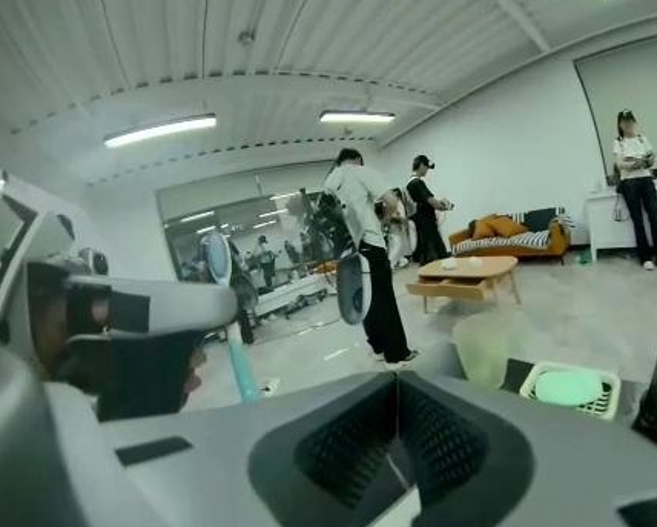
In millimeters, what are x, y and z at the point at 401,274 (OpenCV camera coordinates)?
(1224, 189, 3795)

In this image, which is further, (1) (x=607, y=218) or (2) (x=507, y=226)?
(2) (x=507, y=226)

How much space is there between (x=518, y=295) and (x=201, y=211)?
4555 mm

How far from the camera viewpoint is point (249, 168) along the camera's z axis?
13.230ft

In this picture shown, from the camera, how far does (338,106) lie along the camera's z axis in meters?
3.10

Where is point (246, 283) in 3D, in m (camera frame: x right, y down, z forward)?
(-0.986, 0.236, 2.842)

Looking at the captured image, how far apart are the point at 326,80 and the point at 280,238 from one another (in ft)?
8.96

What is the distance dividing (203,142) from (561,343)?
182.74 inches

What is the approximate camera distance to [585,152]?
60.01 inches

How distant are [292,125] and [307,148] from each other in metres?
0.90

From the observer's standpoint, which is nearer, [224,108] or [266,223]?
[224,108]

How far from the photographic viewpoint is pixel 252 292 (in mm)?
2867

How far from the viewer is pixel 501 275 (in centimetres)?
135.5

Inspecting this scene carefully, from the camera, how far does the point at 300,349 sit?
239.3cm

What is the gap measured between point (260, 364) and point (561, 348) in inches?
101.05

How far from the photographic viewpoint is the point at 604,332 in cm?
76.9

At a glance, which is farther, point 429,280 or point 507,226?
point 507,226

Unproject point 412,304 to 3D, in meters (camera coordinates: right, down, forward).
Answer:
(0.924, 0.479, 2.467)

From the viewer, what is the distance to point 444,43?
1.75 m

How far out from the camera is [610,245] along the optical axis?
130.8 cm

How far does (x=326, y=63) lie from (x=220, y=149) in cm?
232.3
